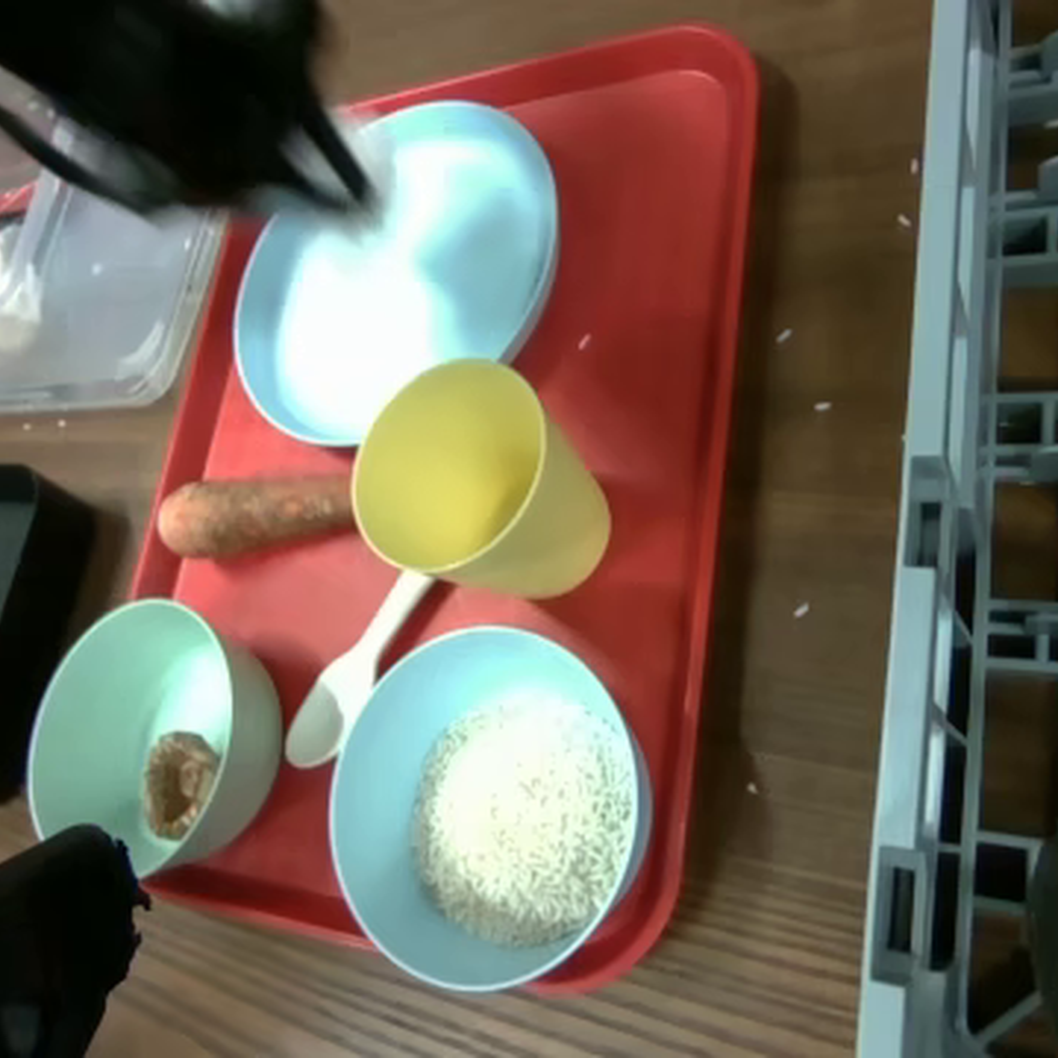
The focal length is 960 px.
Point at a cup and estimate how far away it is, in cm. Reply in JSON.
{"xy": [477, 498], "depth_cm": 37.1}
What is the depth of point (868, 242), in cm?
37.4
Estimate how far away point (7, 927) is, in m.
0.07
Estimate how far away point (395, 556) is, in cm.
32.6
